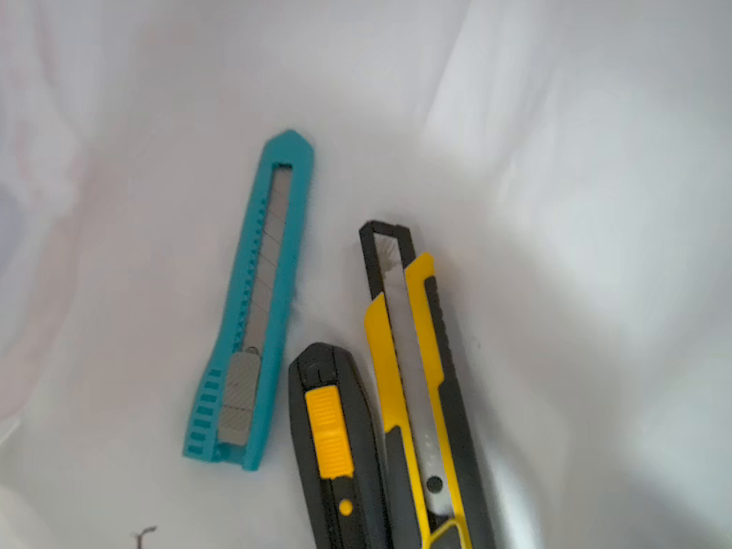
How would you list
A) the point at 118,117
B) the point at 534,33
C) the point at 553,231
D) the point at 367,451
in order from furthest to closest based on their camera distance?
the point at 118,117, the point at 534,33, the point at 553,231, the point at 367,451

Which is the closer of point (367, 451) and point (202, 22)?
point (367, 451)

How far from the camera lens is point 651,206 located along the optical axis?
0.187 metres

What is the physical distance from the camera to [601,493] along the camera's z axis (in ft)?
0.549

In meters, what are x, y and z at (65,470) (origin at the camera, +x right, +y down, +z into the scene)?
(-0.147, 0.089, 0.203)

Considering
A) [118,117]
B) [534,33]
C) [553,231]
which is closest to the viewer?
[553,231]

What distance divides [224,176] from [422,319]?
0.386ft

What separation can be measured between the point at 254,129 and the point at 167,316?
0.093m

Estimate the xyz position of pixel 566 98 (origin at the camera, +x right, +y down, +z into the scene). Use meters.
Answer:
(0.074, -0.061, 0.202)

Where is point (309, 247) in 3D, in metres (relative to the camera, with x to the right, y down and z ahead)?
(-0.026, -0.010, 0.207)

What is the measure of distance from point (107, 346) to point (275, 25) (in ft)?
0.557

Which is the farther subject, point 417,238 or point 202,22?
point 202,22

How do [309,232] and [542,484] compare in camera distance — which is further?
[309,232]

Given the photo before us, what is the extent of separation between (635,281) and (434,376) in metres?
0.076

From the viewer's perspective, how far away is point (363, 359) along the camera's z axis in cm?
19.1

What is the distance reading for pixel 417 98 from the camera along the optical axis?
0.214 m

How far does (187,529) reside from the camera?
187 millimetres

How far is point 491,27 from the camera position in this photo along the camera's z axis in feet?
0.706

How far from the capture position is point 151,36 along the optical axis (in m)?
0.254

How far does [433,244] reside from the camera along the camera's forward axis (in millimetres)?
198

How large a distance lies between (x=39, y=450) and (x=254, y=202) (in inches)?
6.31

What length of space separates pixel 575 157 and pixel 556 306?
0.053 metres

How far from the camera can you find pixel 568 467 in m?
0.171
